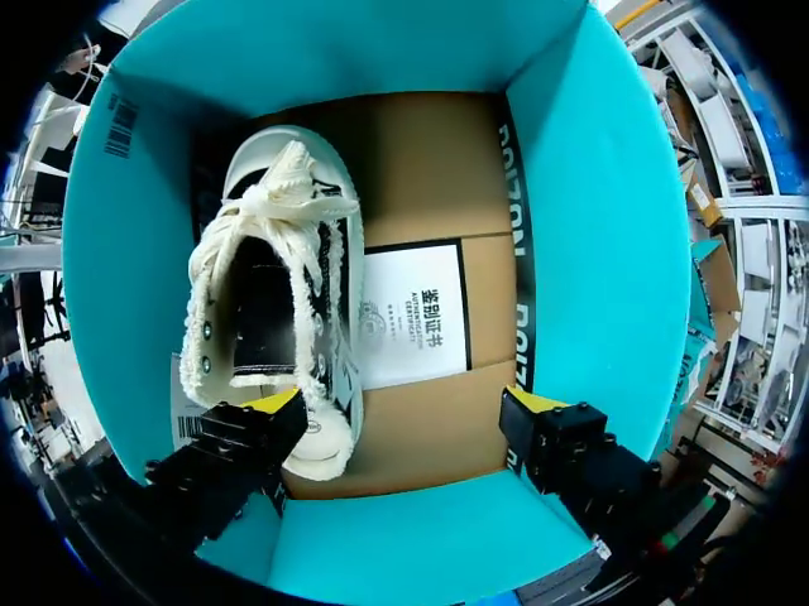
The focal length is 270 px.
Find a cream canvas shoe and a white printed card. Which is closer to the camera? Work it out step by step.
Cream canvas shoe: at (272, 303), depth ≈ 13.3 cm
White printed card: at (411, 316), depth ≈ 21.6 cm
Compare the depths: 13.3 < 21.6
Closer to the camera: cream canvas shoe
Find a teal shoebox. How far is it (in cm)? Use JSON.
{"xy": [607, 278], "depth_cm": 12.1}
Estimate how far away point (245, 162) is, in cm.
13.1
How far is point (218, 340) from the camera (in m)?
0.12
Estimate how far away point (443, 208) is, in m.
0.20
